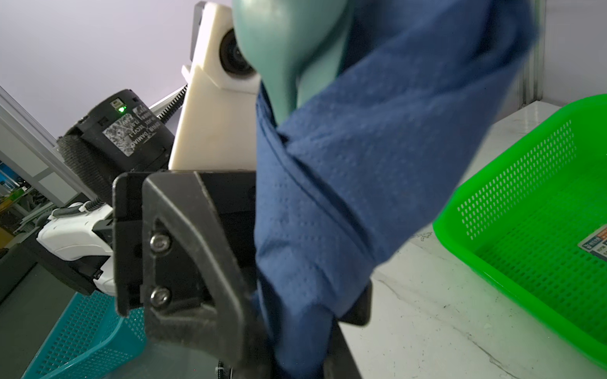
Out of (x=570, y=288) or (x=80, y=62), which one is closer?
(x=570, y=288)

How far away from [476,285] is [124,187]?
475mm

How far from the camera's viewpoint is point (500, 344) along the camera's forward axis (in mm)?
355

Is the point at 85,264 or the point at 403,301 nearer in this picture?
the point at 85,264

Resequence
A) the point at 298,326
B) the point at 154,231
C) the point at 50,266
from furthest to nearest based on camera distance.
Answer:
1. the point at 50,266
2. the point at 154,231
3. the point at 298,326

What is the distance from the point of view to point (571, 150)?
1.502 ft

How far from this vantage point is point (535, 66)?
606mm

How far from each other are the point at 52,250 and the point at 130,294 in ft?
1.083

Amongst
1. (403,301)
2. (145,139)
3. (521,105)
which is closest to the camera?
(145,139)

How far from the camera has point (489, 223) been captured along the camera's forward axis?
44.5 cm

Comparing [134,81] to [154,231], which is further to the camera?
[134,81]

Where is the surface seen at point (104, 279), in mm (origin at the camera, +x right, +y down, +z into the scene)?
(-292, 122, 377)

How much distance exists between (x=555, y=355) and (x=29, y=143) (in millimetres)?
886

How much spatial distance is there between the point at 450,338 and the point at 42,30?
2.647 ft

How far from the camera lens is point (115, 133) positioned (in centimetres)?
16.8

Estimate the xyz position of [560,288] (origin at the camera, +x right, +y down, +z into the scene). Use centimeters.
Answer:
(33.8, 12.1, 36.2)

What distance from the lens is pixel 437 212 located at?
0.220 ft

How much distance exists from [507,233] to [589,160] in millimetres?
191

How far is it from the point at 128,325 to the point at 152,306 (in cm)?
61.6

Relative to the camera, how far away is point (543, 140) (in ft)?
1.420

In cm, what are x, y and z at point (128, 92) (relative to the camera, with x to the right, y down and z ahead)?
(-12.4, -6.5, 17.6)

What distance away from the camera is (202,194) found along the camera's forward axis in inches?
4.04

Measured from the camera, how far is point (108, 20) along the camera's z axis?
1.426 ft
